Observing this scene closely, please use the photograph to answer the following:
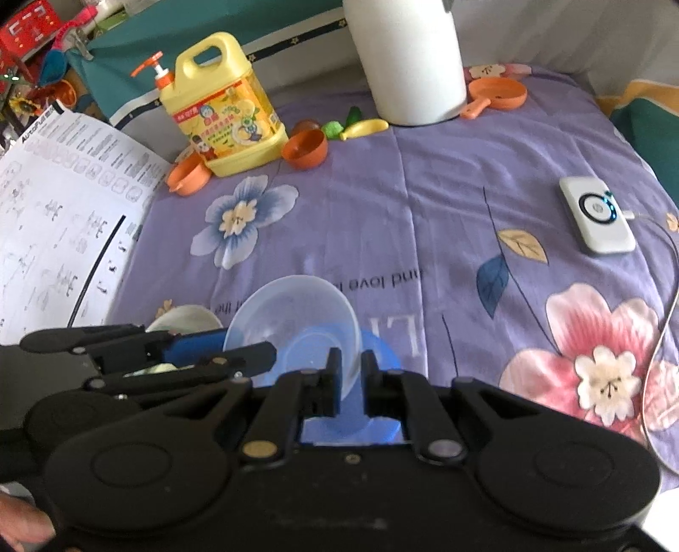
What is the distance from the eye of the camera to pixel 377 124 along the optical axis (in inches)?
16.33

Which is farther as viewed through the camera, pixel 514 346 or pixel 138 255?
pixel 138 255

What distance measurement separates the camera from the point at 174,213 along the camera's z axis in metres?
0.497

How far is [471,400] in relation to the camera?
2.91 inches

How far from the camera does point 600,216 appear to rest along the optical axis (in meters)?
0.227

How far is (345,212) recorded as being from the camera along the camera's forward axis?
355mm

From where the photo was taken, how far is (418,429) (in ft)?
0.205

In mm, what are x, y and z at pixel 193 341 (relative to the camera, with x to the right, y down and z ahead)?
(-93, 36, 168)

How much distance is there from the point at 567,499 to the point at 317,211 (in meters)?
0.365

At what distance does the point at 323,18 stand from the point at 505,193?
1.415 ft

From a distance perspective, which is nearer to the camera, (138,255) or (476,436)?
(476,436)

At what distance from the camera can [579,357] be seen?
0.194 meters

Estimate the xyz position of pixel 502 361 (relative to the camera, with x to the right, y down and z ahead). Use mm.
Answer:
(115, 61, 216)

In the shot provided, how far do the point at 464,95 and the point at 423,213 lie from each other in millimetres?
233

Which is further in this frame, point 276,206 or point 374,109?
point 374,109

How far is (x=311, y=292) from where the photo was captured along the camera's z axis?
17.0 centimetres

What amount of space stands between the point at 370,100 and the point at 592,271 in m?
0.434

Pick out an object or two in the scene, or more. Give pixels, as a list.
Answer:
- blue plate (380, 354)
